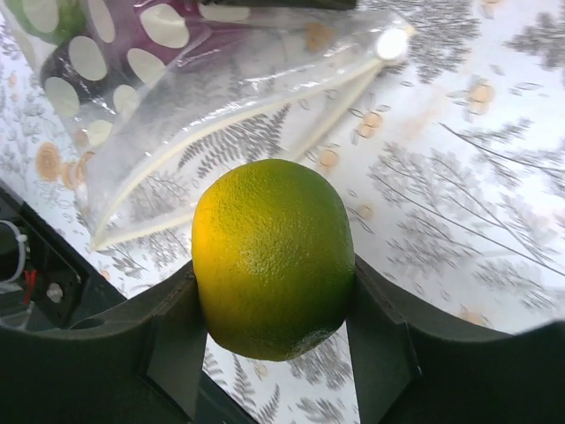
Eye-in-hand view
Suppose you list the objects from nearest to farthest relative to the camera. Is the yellow fruit at (274, 255) listed earlier than the yellow-green fruit at (38, 18)?
yes
For a loop over y counting up from 0 in top-left-origin pixel coordinates, which is reached first, the yellow-green fruit at (38, 18) or the yellow fruit at (274, 255)?
the yellow-green fruit
If a radar at the camera scanned the scene, which of the yellow-green fruit at (38, 18) or the yellow fruit at (274, 255) would give the shorter echo delay?
the yellow fruit
If the picture were rotated 90 degrees clockwise, would the yellow-green fruit at (38, 18) appear below or above the yellow fruit at (274, 255)?
above
After exchanging the two side halves of this picture, would the left half contain the yellow-green fruit at (38, 18)?
no
